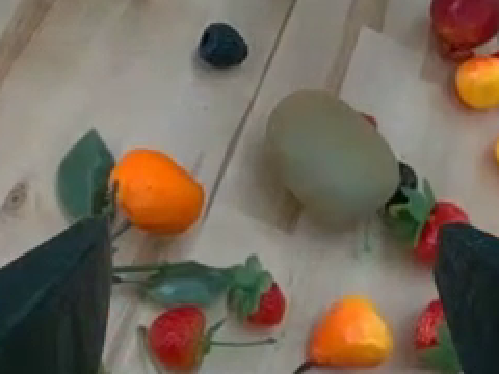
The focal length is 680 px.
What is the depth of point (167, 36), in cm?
37.5
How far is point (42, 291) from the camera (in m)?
0.079
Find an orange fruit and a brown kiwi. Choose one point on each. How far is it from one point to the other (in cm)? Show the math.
Orange fruit: pixel (159, 190), depth ≈ 28.6 cm
Brown kiwi: pixel (333, 152), depth ≈ 32.0 cm
Difference in the image plane ≈ 8.1 cm
Depth difference = 32.0 - 28.6 = 3.4 cm
Total distance = sqrt(difference in the image plane^2 + depth difference^2) = sqrt(8.1^2 + 3.4^2) = 8.8 cm
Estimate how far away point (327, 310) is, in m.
0.319
